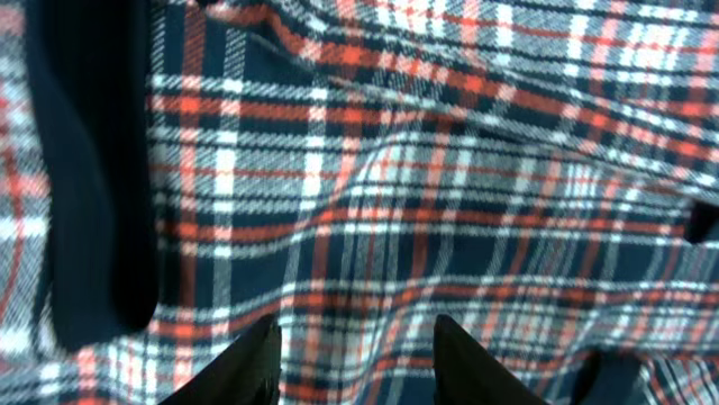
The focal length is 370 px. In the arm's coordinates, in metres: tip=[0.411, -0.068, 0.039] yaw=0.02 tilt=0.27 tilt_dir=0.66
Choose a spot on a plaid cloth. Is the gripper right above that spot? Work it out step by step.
Plaid cloth: at (430, 158)
Spot straight below the gripper: (330, 254)
Error right in the picture ~ 0.039 m
Error up in the picture ~ 0.036 m
Picture right, in the arm's axes = (cos(yaw), sin(yaw)) = (cos(0.02), sin(0.02)) = (1.000, 0.020)
Picture up, in the arm's axes = (-sin(yaw), cos(yaw)) = (-0.020, 1.000)
Move = error right * picture right + error up * picture up = 0.039 * (1.000, 0.020) + 0.036 * (-0.020, 1.000) = (0.038, 0.037) m
Goal = tip + move = (0.411, -0.068) + (0.038, 0.037) = (0.449, -0.031) m
Distance to move = sqrt(0.038**2 + 0.037**2) = 0.053 m
Lined up (within 0.02 m)? 0.053 >= 0.02, so no
